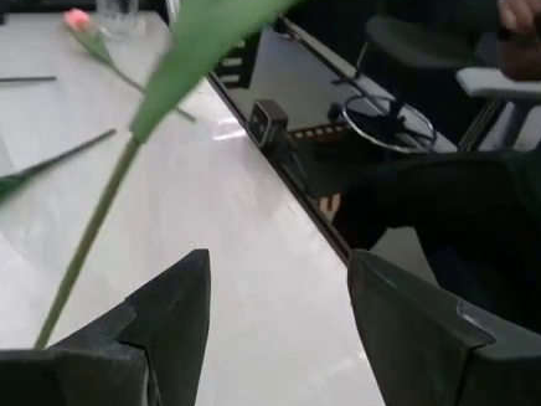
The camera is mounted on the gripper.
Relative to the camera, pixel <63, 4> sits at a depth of 65.6 centimeters.
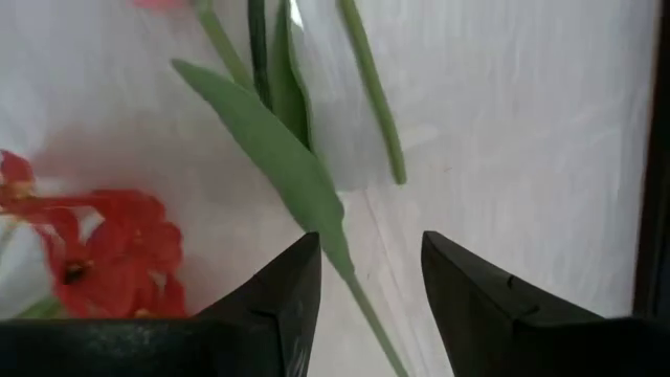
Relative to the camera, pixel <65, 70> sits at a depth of 9.8 centimeters.
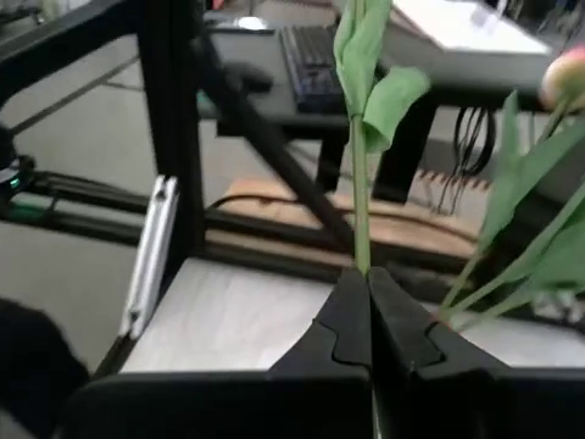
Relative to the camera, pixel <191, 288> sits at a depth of 42.7 centimeters.
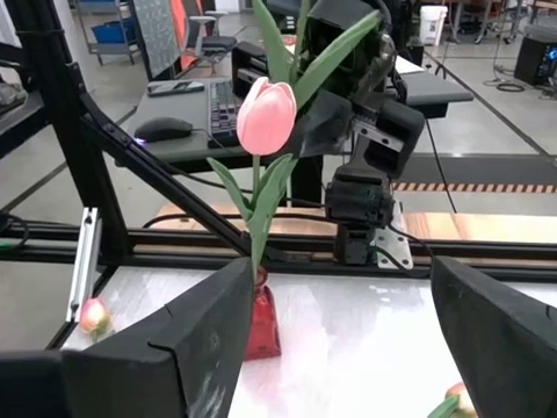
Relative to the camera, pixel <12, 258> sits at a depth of 61.7 centimeters.
